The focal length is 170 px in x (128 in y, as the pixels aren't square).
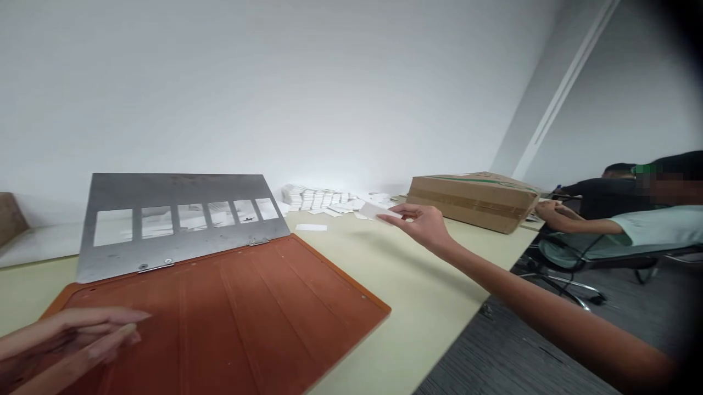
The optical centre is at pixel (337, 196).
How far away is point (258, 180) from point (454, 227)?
73.0 cm

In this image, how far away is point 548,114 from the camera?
4.944 feet

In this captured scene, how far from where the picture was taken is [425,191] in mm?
716

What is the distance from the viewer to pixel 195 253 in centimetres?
29.1

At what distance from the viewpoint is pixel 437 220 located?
0.284m

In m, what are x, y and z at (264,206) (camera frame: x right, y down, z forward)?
(-0.228, 0.040, 0.542)

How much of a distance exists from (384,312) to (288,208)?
45.8 centimetres

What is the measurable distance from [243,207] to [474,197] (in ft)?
2.518

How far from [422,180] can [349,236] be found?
479 mm

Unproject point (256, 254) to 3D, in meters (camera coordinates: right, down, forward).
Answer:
(-0.147, 0.140, 0.314)

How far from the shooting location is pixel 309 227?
0.476 m

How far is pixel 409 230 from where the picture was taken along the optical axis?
28.8cm

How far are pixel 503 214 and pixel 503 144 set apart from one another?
5.822 ft

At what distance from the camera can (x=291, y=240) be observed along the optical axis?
379 millimetres

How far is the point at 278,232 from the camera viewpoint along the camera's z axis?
38.4 centimetres

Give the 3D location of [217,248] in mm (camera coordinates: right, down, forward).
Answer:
(-215, 123, 310)

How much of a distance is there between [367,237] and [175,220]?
398 millimetres

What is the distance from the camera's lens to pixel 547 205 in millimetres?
908
